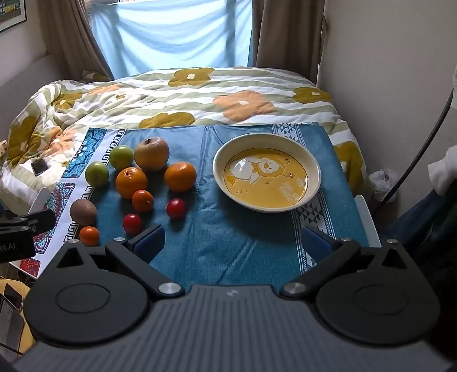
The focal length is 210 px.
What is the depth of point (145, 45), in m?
1.41
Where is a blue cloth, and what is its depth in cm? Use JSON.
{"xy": [222, 243], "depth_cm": 31.6}
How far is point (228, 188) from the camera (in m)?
0.39
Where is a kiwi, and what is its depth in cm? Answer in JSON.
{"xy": [83, 211], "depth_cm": 31.2}
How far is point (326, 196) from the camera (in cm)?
37.6
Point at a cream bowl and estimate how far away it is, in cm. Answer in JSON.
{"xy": [240, 144], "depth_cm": 45.2}
